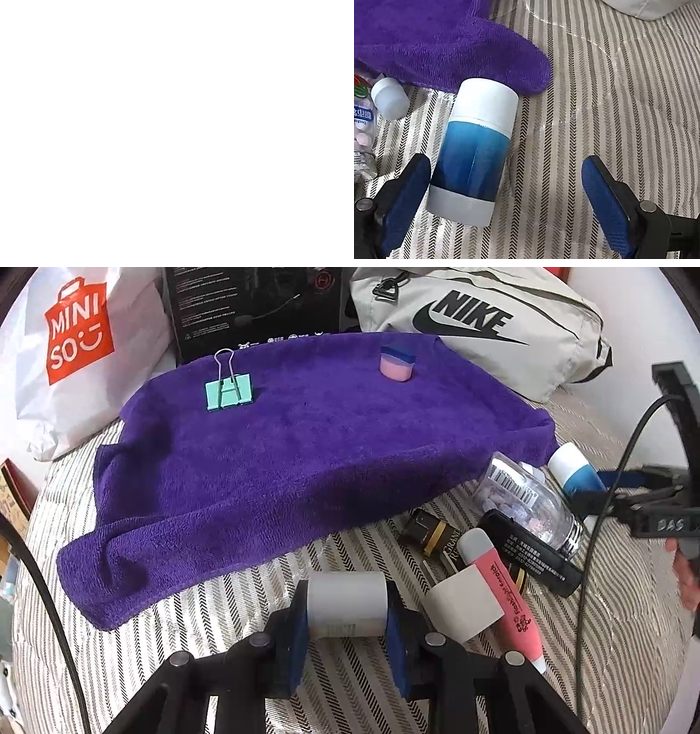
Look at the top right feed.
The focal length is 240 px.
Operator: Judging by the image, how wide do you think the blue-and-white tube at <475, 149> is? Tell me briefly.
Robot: Maybe 33 millimetres.
